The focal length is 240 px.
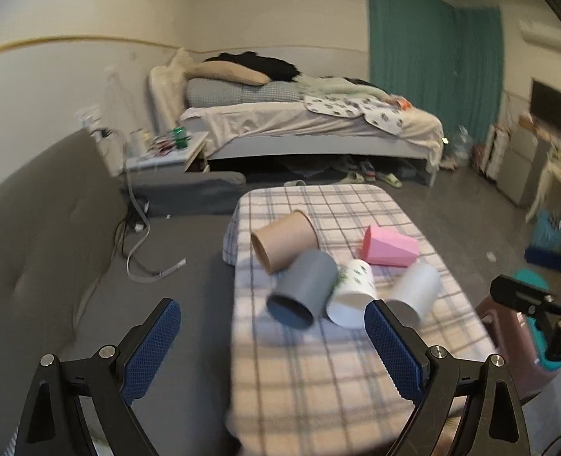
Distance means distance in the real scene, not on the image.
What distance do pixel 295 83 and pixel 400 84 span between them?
2.043 m

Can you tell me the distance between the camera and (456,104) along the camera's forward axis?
274.3 cm

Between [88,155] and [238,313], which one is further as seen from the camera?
[88,155]

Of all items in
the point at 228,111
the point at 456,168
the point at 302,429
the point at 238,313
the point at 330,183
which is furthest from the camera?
the point at 456,168

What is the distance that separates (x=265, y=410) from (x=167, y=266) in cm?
57.8

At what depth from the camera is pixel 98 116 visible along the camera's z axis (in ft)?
2.521

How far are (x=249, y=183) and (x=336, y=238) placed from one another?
141.3cm

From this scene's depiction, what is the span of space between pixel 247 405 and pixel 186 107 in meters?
1.849

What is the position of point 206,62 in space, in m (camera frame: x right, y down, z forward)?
(-0.586, -1.356, 1.563)

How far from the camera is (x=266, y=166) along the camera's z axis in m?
1.985

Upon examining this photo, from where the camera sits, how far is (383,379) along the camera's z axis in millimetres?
241

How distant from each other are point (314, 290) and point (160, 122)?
159.8cm

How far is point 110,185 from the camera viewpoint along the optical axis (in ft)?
2.464

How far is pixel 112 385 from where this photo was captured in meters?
0.046

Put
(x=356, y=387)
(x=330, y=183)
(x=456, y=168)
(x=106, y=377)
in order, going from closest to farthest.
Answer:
1. (x=106, y=377)
2. (x=356, y=387)
3. (x=330, y=183)
4. (x=456, y=168)

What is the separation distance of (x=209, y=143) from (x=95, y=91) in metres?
0.857

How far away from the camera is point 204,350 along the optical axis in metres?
0.477

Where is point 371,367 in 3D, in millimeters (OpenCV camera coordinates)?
(119, 177, 257)

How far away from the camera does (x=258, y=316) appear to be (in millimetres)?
329

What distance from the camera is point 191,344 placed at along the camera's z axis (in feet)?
1.598

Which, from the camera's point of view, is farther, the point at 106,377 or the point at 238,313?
the point at 238,313

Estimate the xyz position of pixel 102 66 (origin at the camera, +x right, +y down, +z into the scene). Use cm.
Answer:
(-84.7, -79.5, 72.0)

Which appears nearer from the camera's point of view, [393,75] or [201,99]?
[201,99]
